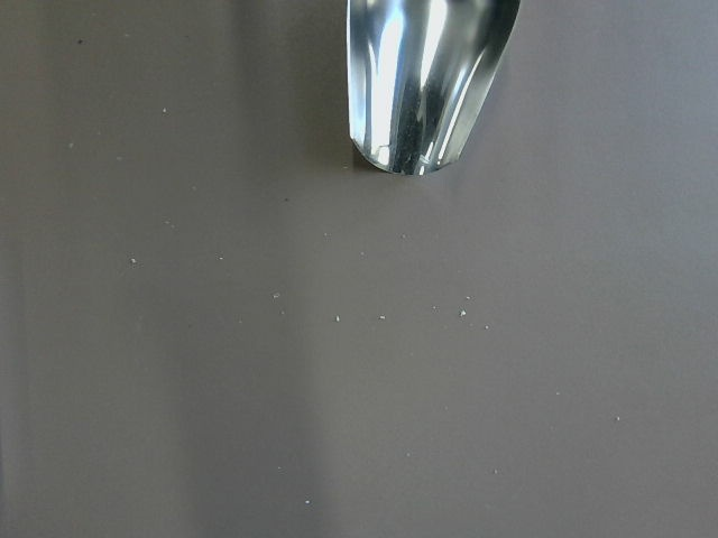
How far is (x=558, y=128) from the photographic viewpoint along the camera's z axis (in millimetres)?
331

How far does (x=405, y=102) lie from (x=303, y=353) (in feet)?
0.562

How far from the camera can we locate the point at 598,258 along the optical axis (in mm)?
334

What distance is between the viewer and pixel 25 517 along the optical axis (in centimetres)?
34.5

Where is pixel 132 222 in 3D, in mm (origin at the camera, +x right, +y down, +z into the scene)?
(-148, -29, 337)

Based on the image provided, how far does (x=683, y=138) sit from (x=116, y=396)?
1.324 ft

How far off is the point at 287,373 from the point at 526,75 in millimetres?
246

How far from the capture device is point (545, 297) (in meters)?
0.335

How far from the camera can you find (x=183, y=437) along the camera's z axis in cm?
34.2

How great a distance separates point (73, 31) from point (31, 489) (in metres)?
0.303

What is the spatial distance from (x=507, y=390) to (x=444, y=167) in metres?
0.150

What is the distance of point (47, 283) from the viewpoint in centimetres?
33.9

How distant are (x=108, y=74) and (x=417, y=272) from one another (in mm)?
237

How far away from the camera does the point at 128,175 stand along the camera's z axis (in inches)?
13.23

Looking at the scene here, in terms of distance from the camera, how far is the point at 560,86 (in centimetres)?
33.0

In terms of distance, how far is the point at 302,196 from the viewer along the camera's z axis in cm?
33.5

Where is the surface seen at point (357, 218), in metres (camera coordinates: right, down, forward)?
(-0.002, -0.032, 0.335)

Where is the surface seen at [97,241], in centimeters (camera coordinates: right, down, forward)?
(-17.2, -1.7, 33.8)
